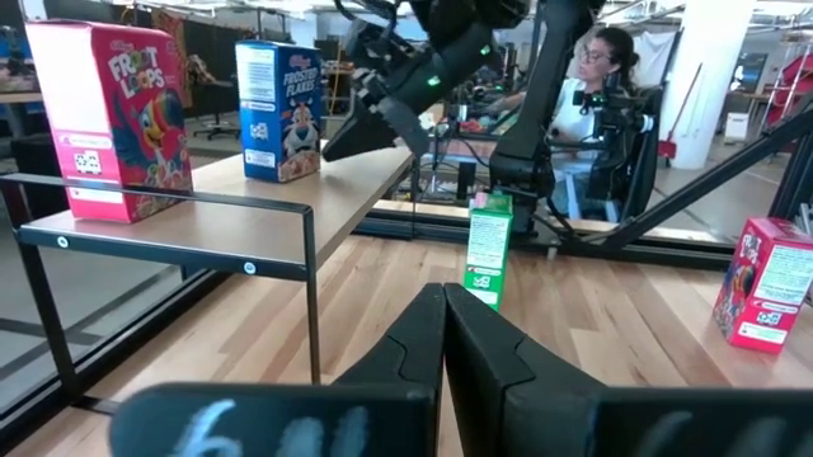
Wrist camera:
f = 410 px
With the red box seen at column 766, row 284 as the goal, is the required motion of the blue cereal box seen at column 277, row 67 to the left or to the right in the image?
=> right
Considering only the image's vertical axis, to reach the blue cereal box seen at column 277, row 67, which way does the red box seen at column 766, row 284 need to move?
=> up
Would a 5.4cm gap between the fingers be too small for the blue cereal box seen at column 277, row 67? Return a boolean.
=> true
